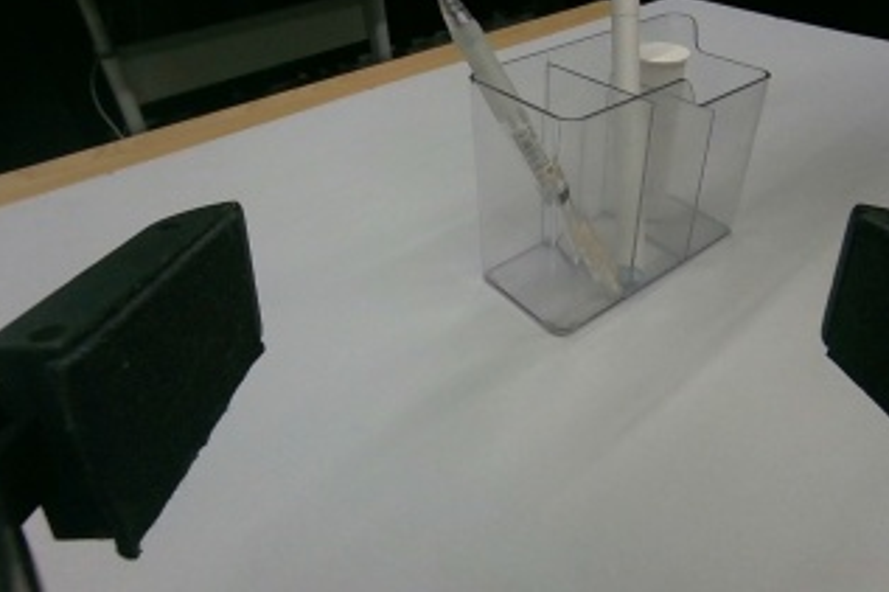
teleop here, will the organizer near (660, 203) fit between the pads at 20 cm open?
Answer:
Yes.
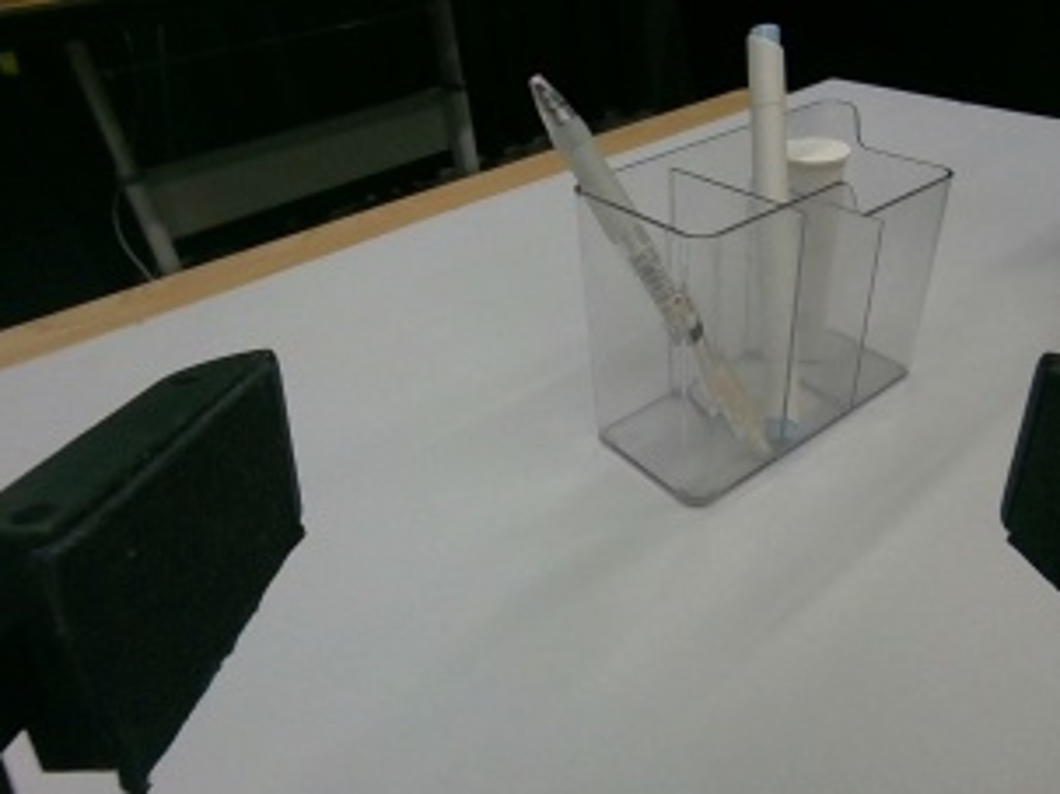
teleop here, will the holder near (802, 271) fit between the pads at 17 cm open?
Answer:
Yes.
